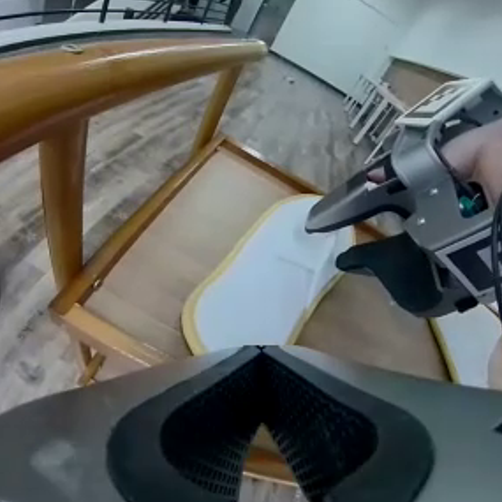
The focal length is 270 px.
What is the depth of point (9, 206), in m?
0.765
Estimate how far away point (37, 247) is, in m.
0.740
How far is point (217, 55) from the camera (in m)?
0.182
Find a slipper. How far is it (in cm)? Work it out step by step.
Pixel: (259, 280)
Endpoints: (231, 252), (306, 320)
Apparent size = √((306 - 231)² + (320 - 252)²) = 101 px
Actual size ≈ 8.6 cm
Distance = focal length · actual size / apparent size = 270 · 8.6 / 101 = 23.0 cm
